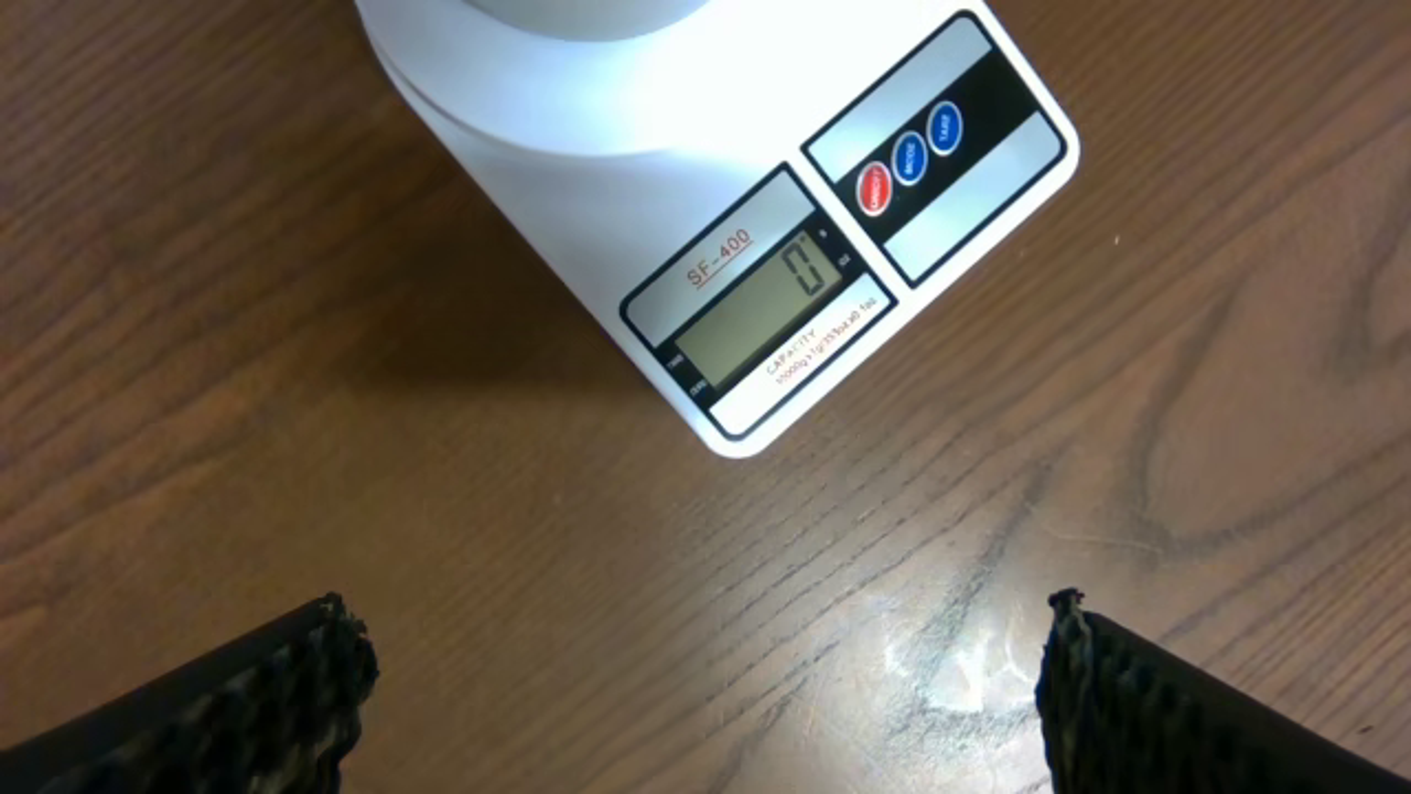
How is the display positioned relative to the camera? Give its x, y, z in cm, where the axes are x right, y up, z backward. (2.1, 3.2, -21.7)
